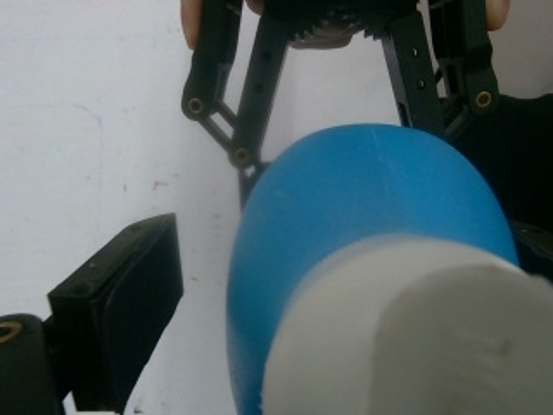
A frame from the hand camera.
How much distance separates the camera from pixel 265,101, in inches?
around 4.9 inches
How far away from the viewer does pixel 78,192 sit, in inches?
around 14.8 inches
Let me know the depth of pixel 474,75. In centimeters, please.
around 12.0 centimeters
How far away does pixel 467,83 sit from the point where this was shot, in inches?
around 4.8 inches
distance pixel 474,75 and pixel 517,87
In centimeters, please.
around 112.2 centimeters
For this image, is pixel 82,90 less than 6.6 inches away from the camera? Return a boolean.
false
